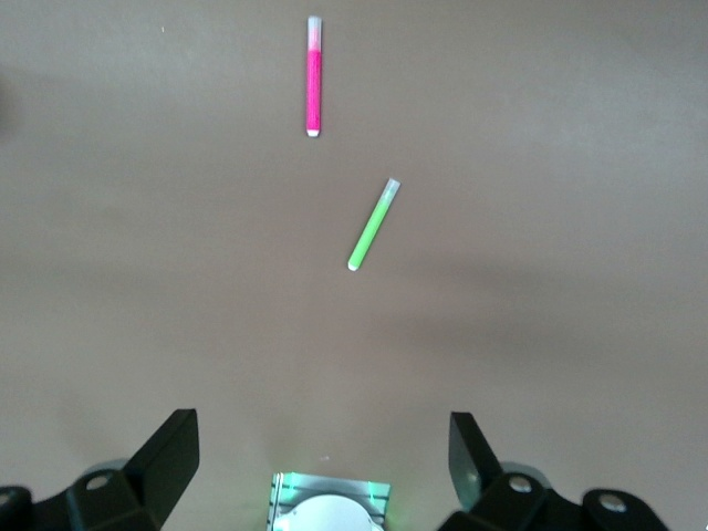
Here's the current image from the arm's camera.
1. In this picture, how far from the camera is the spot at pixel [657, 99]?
541 mm
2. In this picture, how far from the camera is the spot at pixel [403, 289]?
603 mm
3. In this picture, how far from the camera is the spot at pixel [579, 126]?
548 mm
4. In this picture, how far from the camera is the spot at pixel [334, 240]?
580 mm
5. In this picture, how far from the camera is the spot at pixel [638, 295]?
617 mm
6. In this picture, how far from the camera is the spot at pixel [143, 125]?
530 mm
